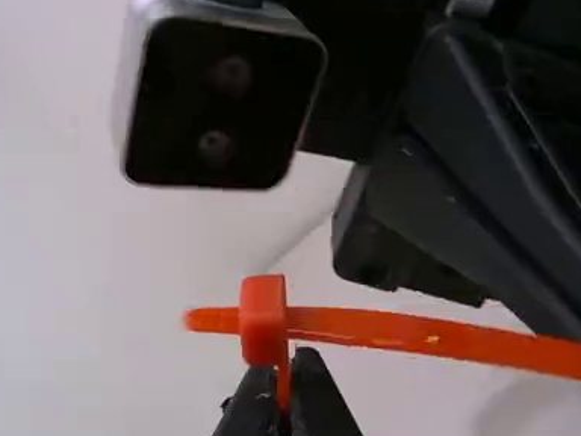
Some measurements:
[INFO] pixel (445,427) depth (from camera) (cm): 57.0
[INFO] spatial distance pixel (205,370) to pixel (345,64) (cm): 69.3
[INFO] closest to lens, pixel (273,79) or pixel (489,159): pixel (489,159)
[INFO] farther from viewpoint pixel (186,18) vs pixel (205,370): pixel (205,370)
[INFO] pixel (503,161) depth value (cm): 10.5
